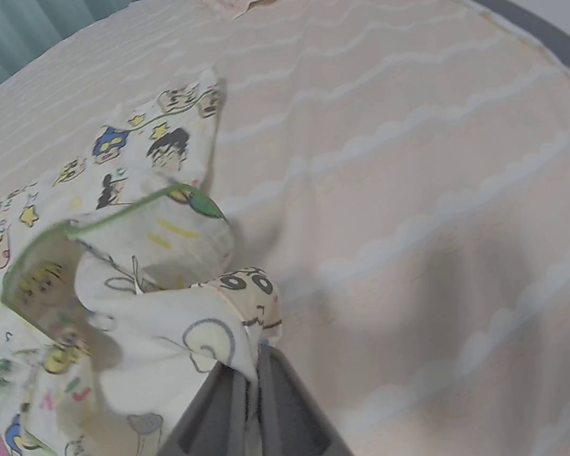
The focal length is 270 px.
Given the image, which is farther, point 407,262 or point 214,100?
point 214,100

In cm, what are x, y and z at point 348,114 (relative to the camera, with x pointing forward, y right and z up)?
(22.3, 5.6, 9.5)

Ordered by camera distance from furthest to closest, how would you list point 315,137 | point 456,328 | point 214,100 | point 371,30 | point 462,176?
point 371,30, point 214,100, point 315,137, point 462,176, point 456,328

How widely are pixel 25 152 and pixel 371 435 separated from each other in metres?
0.540

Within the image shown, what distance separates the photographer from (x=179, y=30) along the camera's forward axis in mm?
404

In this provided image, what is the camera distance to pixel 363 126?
0.213m

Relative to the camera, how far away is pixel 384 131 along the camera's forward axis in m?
0.207

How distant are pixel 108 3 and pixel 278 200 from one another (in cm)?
145.6

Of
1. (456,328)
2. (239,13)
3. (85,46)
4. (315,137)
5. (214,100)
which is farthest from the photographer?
(85,46)

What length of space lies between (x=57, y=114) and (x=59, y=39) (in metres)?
1.131

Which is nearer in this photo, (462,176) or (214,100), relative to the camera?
(462,176)

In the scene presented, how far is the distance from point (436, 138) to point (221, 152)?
0.177m

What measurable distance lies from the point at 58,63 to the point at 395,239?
3.075 ft

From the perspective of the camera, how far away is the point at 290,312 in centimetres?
15.5

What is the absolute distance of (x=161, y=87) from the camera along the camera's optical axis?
30.3cm

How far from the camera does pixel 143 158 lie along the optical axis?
0.723 feet

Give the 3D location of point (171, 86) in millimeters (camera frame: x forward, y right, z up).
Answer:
(295, -138, 175)

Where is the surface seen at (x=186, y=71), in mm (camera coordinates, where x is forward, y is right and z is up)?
(309, -124, 204)

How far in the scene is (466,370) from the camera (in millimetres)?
127

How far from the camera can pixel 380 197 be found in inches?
7.17

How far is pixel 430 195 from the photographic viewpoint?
0.177 metres

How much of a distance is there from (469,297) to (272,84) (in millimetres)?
256

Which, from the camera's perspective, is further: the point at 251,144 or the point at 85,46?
the point at 85,46
